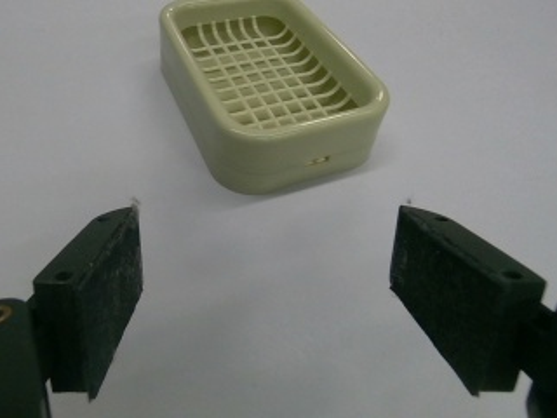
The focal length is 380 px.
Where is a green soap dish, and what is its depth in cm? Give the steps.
Pixel: (282, 100)
Edges: (174, 96), (387, 96)
Size in pixels = 387 - 174 = 213 px
Physical size: about 10.4 cm
Depth = focal length * physical size / size in pixels = 380 * 10.4 / 213 = 18.6 cm
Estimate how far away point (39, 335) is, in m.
0.065
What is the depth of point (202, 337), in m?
0.133
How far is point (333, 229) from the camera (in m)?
0.164
